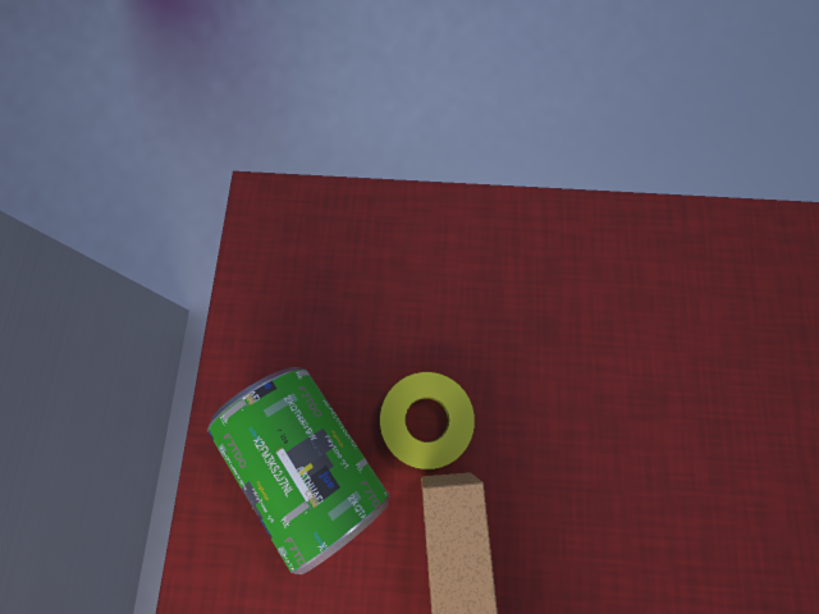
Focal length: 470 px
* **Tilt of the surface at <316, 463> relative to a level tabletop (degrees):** 26
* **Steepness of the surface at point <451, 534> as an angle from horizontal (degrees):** 0
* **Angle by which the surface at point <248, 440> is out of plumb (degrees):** 75
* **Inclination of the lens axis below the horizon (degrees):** 76
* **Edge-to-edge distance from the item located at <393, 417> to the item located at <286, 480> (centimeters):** 1.9
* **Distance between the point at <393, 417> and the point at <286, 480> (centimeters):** 9.0
